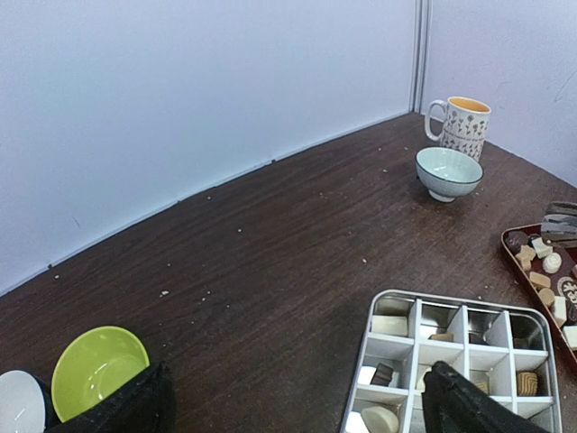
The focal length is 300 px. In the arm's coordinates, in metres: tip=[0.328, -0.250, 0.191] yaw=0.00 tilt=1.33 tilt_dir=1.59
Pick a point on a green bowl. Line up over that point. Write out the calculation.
Green bowl: at (106, 355)
Where the gripper would land: below the picture
Offset right in the picture ≈ -0.211 m
Offset up in the picture ≈ 0.072 m
Picture right, in the arm's axes = (cos(yaw), sin(yaw)) = (cos(0.00), sin(0.00)) = (1.000, 0.000)
Picture up, in the arm's axes = (-sin(yaw), cos(yaw)) = (0.000, 1.000)
Move = offset right × picture right + offset up × picture up = -0.211 × (1.000, 0.000) + 0.072 × (0.000, 1.000) = (-0.211, 0.072) m
Target = tip + move = (0.328, -0.250) + (-0.211, 0.072) = (0.117, -0.178) m
Distance to move = √((-0.211)² + 0.072²) = 0.223 m
Lined up already (within 0.02 m)? 0.223 ≥ 0.02, so no
